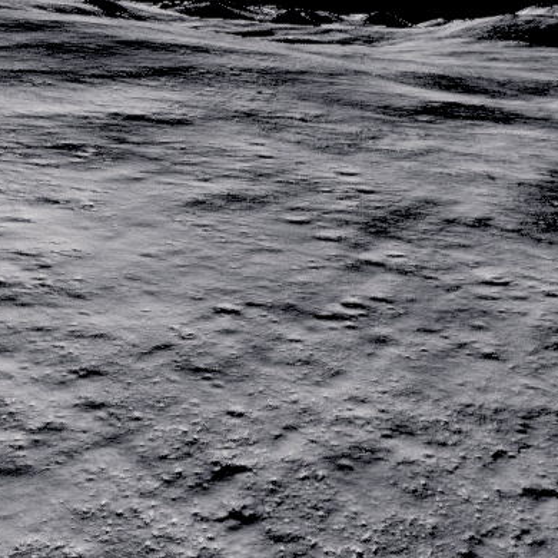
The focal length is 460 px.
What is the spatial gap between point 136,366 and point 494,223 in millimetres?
18112

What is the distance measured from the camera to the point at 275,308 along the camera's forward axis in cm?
1398

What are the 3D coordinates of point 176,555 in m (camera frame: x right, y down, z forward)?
(-1.59, 4.32, 6.75)

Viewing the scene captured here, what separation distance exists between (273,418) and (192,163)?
20773 millimetres

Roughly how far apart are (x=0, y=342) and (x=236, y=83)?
151ft

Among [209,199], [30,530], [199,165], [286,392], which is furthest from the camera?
[199,165]

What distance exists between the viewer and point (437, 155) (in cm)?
3208

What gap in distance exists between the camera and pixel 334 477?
8.34 meters

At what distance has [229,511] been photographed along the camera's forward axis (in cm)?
755

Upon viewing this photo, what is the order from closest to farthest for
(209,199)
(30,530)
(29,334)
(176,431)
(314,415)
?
1. (30,530)
2. (176,431)
3. (314,415)
4. (29,334)
5. (209,199)

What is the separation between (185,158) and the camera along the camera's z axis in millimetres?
28534

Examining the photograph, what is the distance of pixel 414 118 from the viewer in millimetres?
44045

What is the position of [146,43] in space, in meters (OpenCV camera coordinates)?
(-17.39, -30.97, 67.94)

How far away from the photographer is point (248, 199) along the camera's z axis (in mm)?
22773

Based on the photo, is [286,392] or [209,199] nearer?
[286,392]

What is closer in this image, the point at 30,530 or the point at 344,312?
the point at 30,530

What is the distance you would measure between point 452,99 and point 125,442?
179ft

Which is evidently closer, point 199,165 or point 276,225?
point 276,225

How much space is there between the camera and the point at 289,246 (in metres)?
18.2

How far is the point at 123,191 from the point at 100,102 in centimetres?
2224

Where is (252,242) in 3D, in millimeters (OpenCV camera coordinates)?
(-964, -1321, 18321)

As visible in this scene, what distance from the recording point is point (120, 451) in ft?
28.0

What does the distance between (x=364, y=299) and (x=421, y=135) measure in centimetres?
2686
